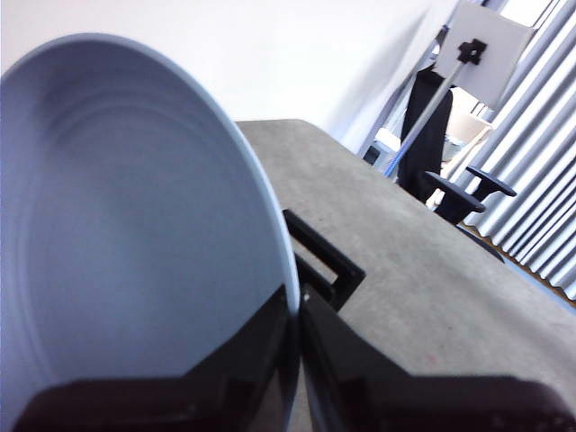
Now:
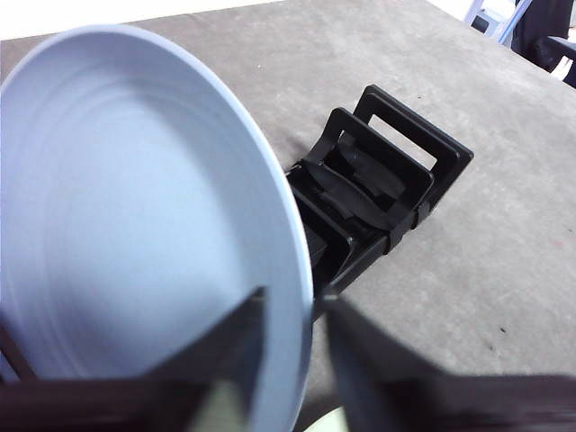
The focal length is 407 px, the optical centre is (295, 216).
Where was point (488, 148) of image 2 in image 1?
[376, 269]
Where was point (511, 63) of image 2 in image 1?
[395, 194]
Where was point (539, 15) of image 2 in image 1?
[418, 153]
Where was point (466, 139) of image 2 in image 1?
[359, 260]
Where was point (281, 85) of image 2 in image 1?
hidden
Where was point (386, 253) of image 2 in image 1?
hidden
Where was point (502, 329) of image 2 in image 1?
out of view
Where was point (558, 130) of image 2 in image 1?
[431, 255]
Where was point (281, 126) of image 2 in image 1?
hidden
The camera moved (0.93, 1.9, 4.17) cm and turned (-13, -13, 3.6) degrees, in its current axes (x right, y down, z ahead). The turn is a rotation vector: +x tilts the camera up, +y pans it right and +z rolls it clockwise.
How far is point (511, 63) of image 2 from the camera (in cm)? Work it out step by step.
Same point in image 1: (395, 194)
Lens distortion: small
Corrected for the turn = (395, 194) rotated by (13, 13, -3.6) degrees = (503, 81)
Shift in y = 81 − 63 = 18 px
Pixels from centre = 81 − 216 = -135 px
Depth = (focal length × move down − pixels from centre × move ahead) / shift = (407 × 1.9 − (-135) × 4.17) / 18 = (773.3 − (-562.95)) / 18 = 1336.25 / 18 = 74.2 cm
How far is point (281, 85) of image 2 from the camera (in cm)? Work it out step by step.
Same point in image 1: hidden, so can't triangulate
Depth by eye ≈ 49.9 cm
